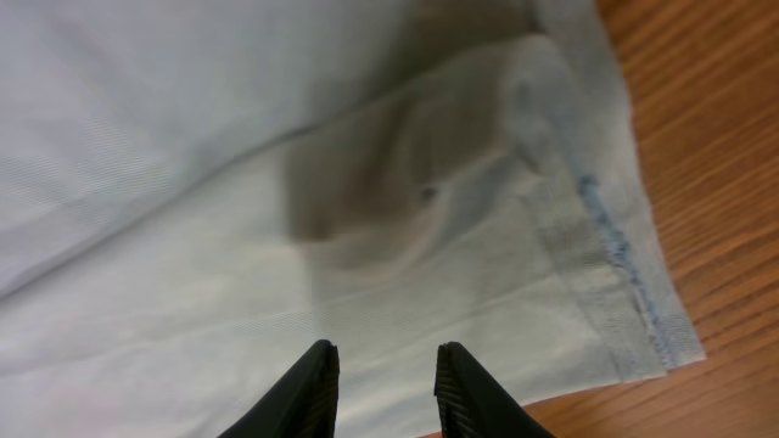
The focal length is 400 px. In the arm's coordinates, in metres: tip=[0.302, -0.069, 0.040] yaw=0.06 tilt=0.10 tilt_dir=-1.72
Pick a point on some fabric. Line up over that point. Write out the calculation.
Fabric: pixel (431, 223)
Where the gripper would land: (389, 246)
Gap right in the image ≈ 0.014 m
Gap up in the image ≈ 0.009 m
Image right, in the arm's axes = (cos(yaw), sin(yaw)) = (cos(0.06), sin(0.06)) = (0.998, 0.060)
Image up, in the arm's axes = (-sin(yaw), cos(yaw)) = (-0.060, 0.998)
Move = gap right × image right + gap up × image up = 0.014 × (0.998, 0.060) + 0.009 × (-0.060, 0.998) = (0.013, 0.010) m
Target = tip + move = (0.302, -0.069) + (0.013, 0.010) = (0.315, -0.059) m
Length of the move = √(0.013² + 0.010²) = 0.016 m
Already lined up (within 0.02 m)? 0.016 < 0.02, so yes
